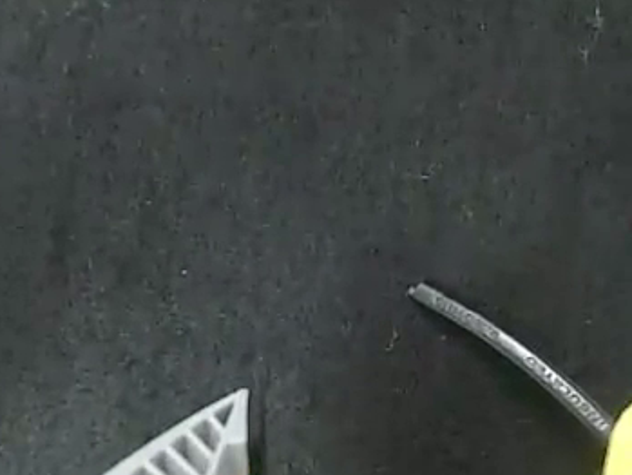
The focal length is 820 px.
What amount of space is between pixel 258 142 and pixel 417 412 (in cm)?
6.5

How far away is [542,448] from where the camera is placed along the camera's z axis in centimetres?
16.7

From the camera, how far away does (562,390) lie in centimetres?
16.4

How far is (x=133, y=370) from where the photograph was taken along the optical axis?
0.540 feet

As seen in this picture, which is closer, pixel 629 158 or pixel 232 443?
pixel 232 443

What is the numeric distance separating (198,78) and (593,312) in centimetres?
9.5

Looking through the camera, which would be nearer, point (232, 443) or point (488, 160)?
point (232, 443)

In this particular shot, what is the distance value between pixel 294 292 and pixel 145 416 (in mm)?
39

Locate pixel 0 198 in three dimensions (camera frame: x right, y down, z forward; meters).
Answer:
(-0.064, -0.008, 0.168)

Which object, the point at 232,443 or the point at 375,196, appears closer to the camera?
the point at 232,443

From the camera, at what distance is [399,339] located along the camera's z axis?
0.552ft

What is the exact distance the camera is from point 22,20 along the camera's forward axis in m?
0.173

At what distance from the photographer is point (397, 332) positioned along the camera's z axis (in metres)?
0.169

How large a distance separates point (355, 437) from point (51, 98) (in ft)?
0.306

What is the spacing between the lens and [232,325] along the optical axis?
0.548 ft

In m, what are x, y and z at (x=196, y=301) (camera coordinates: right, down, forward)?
(-0.024, 0.013, 0.167)

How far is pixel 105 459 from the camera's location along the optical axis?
0.531 ft

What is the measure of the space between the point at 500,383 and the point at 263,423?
0.162ft

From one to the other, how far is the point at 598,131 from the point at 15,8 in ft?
0.408

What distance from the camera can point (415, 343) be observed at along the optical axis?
16.8 cm

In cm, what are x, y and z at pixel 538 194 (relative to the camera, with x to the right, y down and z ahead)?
(4.7, -0.9, 17.4)
